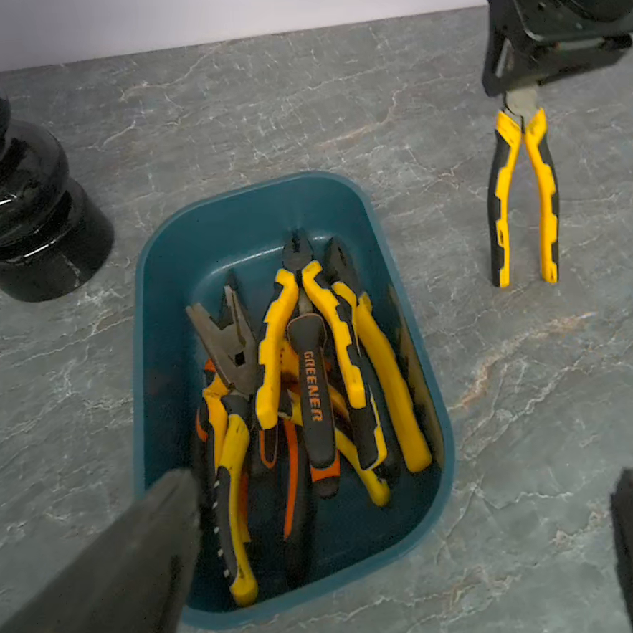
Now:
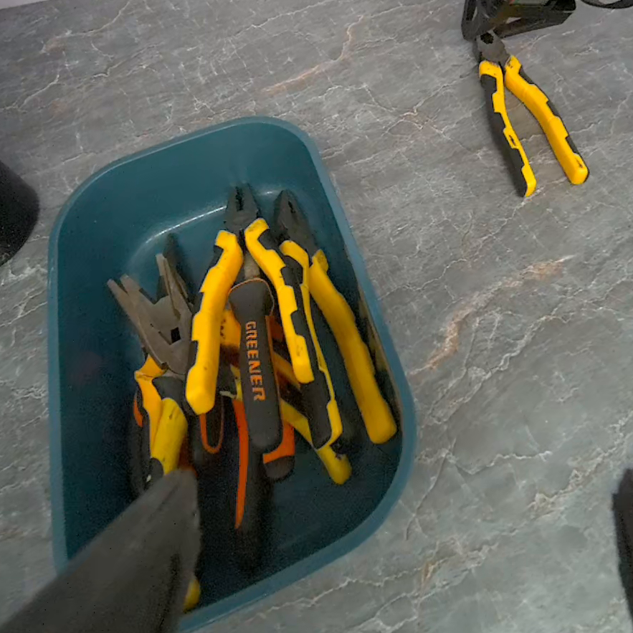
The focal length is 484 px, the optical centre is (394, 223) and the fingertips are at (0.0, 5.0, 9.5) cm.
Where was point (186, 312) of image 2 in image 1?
[250, 340]
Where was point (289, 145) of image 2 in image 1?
[344, 197]
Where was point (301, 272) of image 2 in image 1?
[350, 311]
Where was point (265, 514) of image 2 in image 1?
[311, 528]
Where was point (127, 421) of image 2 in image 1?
[190, 434]
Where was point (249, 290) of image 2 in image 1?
[306, 324]
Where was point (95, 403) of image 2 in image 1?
[163, 416]
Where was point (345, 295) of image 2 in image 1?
[387, 334]
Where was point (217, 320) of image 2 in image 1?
[278, 348]
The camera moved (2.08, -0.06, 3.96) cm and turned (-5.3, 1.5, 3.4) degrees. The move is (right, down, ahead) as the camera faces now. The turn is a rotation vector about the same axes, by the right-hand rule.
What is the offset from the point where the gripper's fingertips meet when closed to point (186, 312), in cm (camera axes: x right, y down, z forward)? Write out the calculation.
In image 1: (250, 340)
Lens distortion: small
Without the rotation = (250, 340) rotated by (5.3, -1.5, -3.4) degrees = (245, 303)
Shift in x = 245 − 186 = 59 px
Pixels from centre = 245 − 394 = -149 px
Depth = (focal length × move right − pixels from centre × move ahead) ÷ shift = (484 × 2.08 − (-149) × 3.96) ÷ 59 = (1006.72 − (-590.04)) ÷ 59 = 1596.76 ÷ 59 = 27.1 cm
Right of the camera ≈ -11.7 cm
Down from the camera ≈ 4.7 cm
From the fingertips = (right, down, depth) − fingertips = (-11.7, 4.7, 27.1) − (0.0, 5.0, 9.5) = (-11.7, -0.3, 17.6) cm
If I closed now, would that point be between the fingertips? no
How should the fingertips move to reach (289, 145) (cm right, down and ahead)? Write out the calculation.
In image 1: (344, 197)
Lens distortion: small
Without the rotation = (344, 197) rotated by (5.3, -1.5, -3.4) degrees = (328, 155)
Shift in x = 328 − 289 = 39 px
Pixels from centre = 328 − 394 = -66 px
Depth = (focal length × move right − pixels from centre × move ahead) ÷ shift = (484 × 2.08 − (-66) × 3.96) ÷ 39 = (1006.72 − (-261.36)) ÷ 39 = 1268.08 ÷ 39 = 32.5 cm
Right of the camera ≈ -7.1 cm
Down from the camera ≈ -4.9 cm
From the fingertips = (right, down, depth) − fingertips = (-7.1, -4.9, 32.5) − (0.0, 5.0, 9.5) = (-7.1, -9.9, 23.0) cm
If I closed now, would that point be between the fingertips? no
